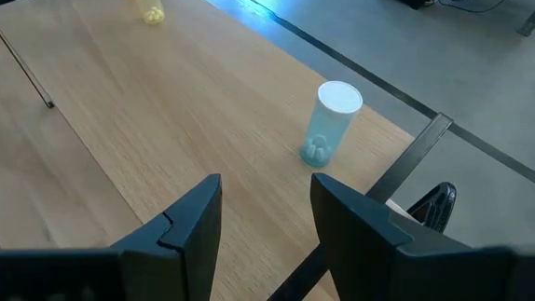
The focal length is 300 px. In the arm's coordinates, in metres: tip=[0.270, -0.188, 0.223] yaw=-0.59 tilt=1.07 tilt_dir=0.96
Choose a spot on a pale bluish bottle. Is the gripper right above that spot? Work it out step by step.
Pale bluish bottle: at (339, 102)
Where the gripper would land: (255, 262)
Error right in the image: about 0.046 m
Error up in the image: about 0.070 m
Image right, in the arm's axes = (cos(yaw), sin(yaw)) = (cos(-0.59), sin(-0.59)) = (0.831, -0.556)
Image up, in the arm's axes = (-sin(yaw), cos(yaw)) = (0.556, 0.831)
Move = error right * image right + error up * image up = 0.046 * (0.831, -0.556) + 0.070 * (0.556, 0.831) = (0.077, 0.033) m
Target = tip + move = (0.270, -0.188) + (0.077, 0.033) = (0.347, -0.155) m
Distance to move = sqrt(0.077^2 + 0.033^2) = 0.084 m
Lined up (within 0.02 m)? 0.084 >= 0.02, so no
